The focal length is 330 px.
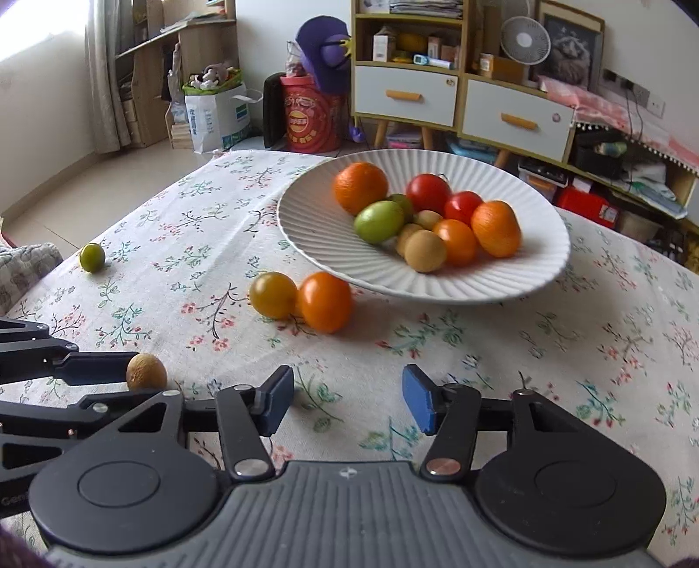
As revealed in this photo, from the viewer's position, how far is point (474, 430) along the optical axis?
0.069 meters

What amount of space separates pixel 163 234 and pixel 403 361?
0.251m

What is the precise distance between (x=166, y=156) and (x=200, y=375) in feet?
5.772

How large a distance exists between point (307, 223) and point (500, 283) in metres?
0.130

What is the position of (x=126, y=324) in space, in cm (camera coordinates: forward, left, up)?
(19.3, 15.7, -2.0)

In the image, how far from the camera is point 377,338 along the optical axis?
0.605 feet

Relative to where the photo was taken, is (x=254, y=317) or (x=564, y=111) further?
(x=564, y=111)

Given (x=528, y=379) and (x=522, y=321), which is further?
(x=522, y=321)

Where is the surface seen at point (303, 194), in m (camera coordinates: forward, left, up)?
(0.241, 0.033, 0.079)

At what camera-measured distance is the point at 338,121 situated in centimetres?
123.8

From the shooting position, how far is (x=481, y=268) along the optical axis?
19.7 cm

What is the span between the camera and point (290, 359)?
177 mm

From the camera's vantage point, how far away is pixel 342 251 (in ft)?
0.668

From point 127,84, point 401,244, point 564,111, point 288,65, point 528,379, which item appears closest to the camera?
point 528,379

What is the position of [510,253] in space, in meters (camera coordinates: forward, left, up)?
(0.191, -0.106, 0.028)

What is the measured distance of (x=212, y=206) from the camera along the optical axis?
0.308m

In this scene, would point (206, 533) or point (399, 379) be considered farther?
point (399, 379)

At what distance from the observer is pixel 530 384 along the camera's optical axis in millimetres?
159

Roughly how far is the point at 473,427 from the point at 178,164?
165.5 centimetres

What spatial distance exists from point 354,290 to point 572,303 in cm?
16.7

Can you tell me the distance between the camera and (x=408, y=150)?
11.50 inches

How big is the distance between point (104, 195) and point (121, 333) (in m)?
1.501

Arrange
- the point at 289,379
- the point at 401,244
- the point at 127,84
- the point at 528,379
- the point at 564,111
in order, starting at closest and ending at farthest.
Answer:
the point at 289,379, the point at 528,379, the point at 401,244, the point at 564,111, the point at 127,84
